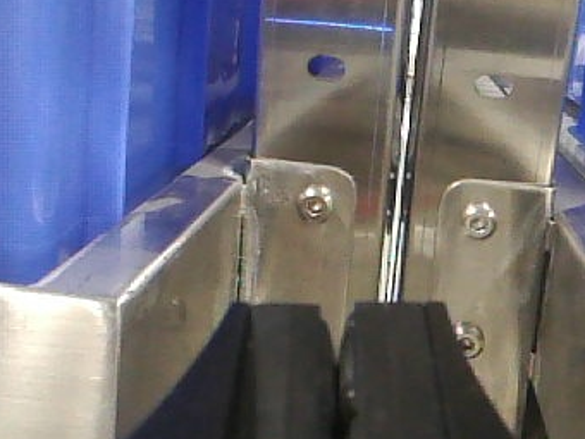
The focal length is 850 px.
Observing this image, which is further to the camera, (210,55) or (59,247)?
(210,55)

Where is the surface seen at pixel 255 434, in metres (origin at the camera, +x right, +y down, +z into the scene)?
(-0.004, 0.022, 0.092)

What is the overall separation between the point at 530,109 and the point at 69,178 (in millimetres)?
159

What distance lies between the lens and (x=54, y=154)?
0.252 metres

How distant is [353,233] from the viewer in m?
0.320

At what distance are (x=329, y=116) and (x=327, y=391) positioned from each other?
21.4 centimetres

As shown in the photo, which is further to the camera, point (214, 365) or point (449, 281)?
point (449, 281)

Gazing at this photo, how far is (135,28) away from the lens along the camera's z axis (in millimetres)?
272

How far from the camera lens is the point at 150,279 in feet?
0.747

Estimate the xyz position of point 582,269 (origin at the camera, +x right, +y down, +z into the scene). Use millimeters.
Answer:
(95, 16, 280)

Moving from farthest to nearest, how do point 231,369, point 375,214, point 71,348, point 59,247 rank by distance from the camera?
1. point 375,214
2. point 59,247
3. point 71,348
4. point 231,369

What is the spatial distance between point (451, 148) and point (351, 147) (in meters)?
0.036

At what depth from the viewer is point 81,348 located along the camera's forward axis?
0.205 metres

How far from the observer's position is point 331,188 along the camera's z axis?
1.031 feet

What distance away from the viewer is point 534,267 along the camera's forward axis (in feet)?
1.046

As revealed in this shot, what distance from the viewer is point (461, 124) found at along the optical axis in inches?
11.85

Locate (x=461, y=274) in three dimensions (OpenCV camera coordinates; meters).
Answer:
(0.064, 0.021, 0.322)

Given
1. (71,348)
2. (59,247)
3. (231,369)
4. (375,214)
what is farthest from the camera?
(375,214)

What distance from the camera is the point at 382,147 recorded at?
30.7 centimetres

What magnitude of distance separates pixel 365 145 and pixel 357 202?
2.2cm

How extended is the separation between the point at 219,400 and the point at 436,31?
0.219 meters

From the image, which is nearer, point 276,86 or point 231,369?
point 231,369

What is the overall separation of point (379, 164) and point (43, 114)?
12.2cm
